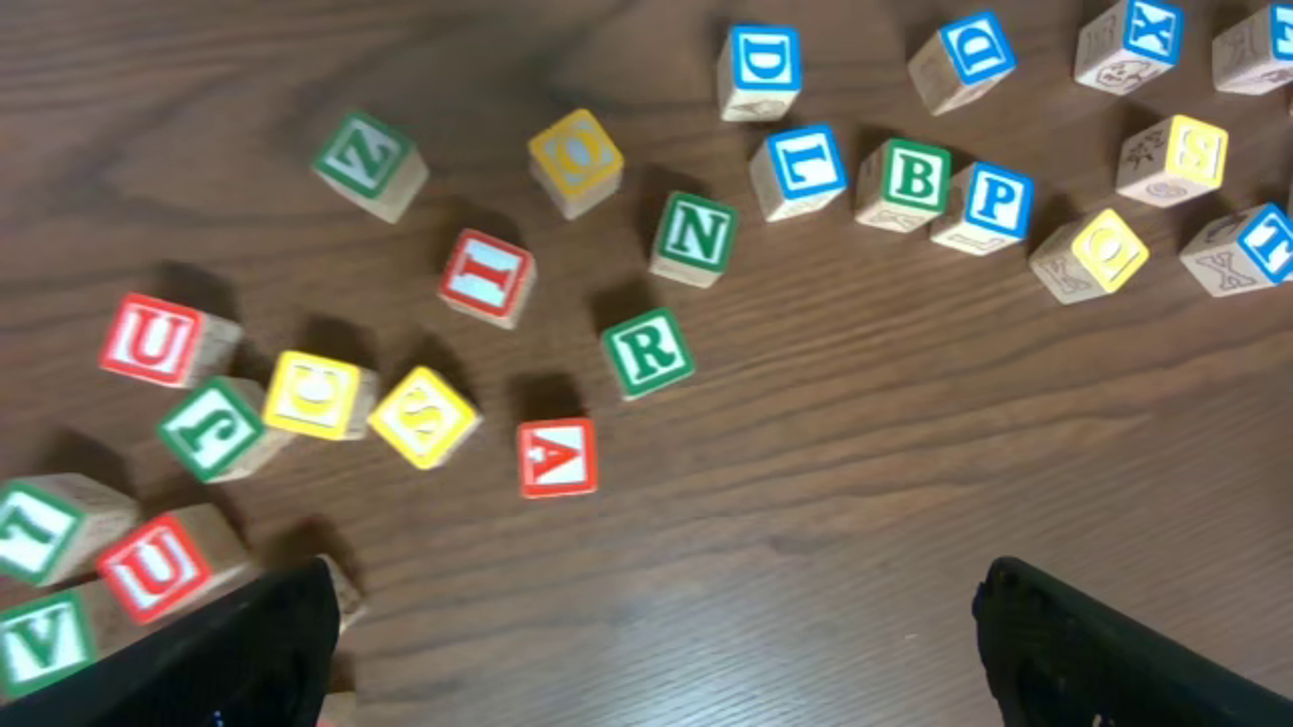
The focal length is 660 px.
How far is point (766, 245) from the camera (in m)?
0.31
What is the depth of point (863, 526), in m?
0.30
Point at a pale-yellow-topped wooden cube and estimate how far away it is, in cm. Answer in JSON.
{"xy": [576, 160], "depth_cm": 27.1}
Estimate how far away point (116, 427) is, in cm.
26.7
